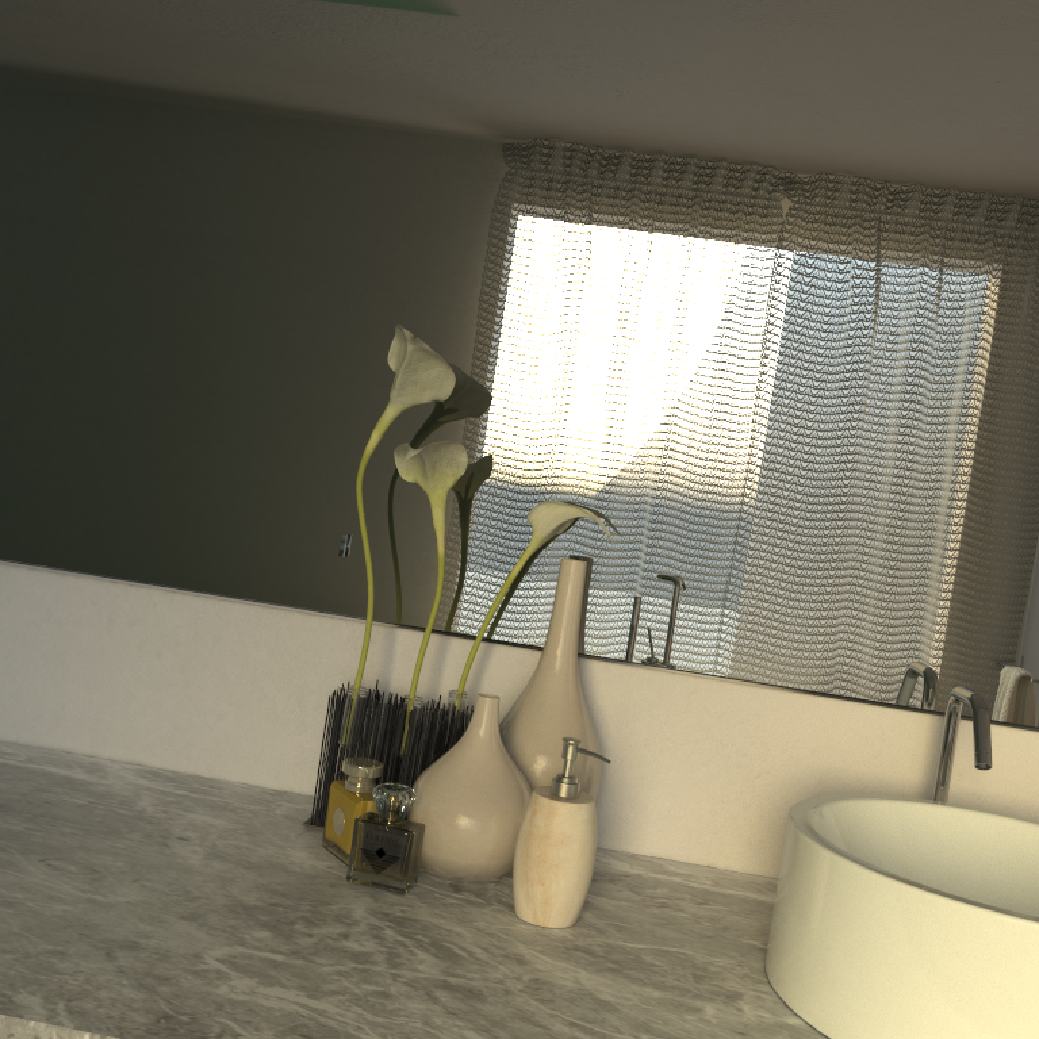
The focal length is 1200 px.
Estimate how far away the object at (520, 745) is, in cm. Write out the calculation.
Edge pixels: (583, 608), (421, 856)
Physical span ≈ 28.8 cm
Span in the image = √((583 − 421)² + (856 − 608)²) = 296 px
Depth = focal length × physical span / span in the image = 1200 × 28.8 / 296 = 116.8 cm
